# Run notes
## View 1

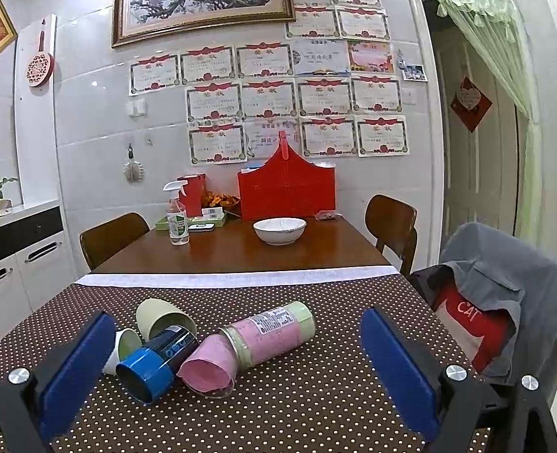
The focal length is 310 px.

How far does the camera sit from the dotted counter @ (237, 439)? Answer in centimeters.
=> 27.4
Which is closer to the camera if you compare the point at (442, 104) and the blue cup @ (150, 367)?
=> blue cup @ (150, 367)
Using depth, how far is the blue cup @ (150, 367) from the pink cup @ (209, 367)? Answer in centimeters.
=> 7.2
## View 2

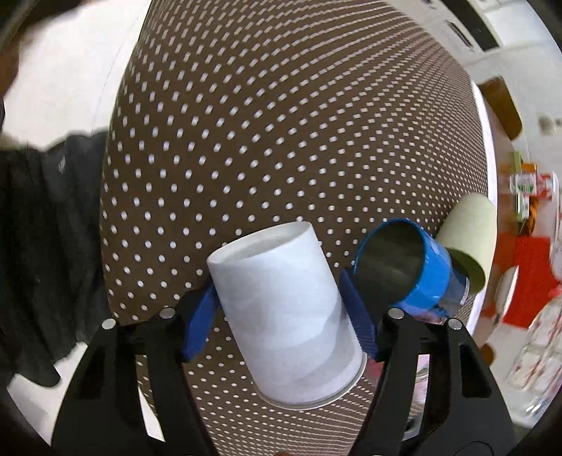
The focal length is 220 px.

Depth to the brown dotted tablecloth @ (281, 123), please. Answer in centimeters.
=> 13.6
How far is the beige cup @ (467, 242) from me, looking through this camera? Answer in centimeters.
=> 14.3
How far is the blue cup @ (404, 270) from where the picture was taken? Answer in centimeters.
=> 12.8
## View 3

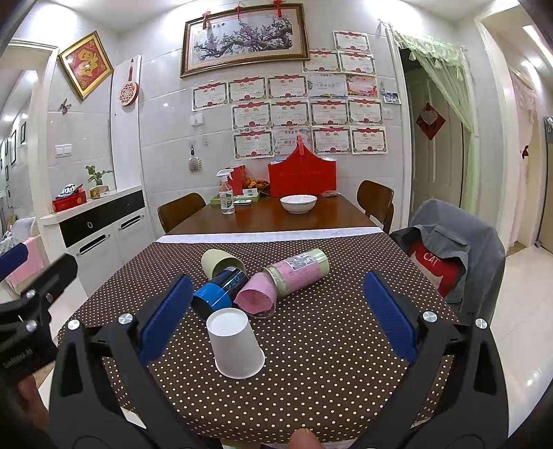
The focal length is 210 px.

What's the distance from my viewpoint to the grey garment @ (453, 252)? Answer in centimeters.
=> 50.4
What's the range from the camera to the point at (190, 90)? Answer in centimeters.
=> 131.4
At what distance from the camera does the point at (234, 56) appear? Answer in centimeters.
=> 122.1
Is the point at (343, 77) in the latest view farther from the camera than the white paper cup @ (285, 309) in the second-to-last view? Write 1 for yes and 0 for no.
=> 1
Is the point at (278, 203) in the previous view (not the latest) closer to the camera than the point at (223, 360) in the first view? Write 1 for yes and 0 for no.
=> 1
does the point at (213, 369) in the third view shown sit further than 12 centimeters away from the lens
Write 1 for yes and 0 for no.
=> 1
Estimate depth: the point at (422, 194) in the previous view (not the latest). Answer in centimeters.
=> 18.8
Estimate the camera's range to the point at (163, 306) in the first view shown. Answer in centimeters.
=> 43.4
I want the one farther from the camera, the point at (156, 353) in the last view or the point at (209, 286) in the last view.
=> point at (209, 286) in the last view
